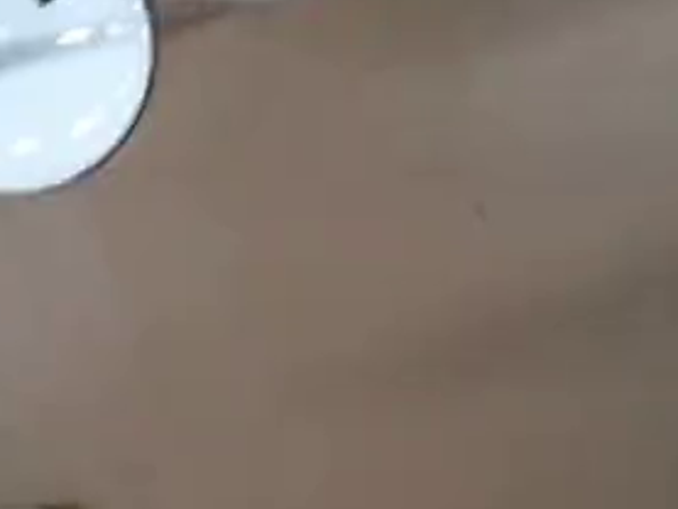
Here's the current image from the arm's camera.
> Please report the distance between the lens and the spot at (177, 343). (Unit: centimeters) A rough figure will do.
47 cm
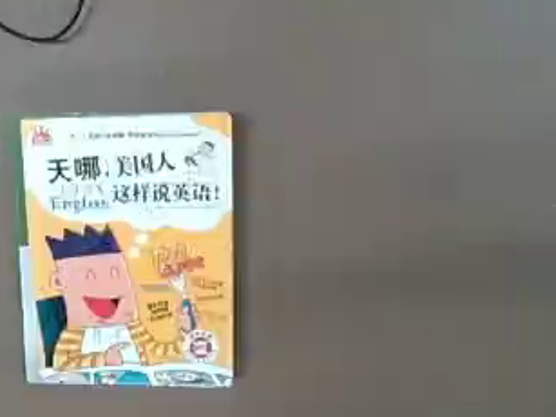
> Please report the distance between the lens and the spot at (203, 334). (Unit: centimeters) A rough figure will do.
60 cm
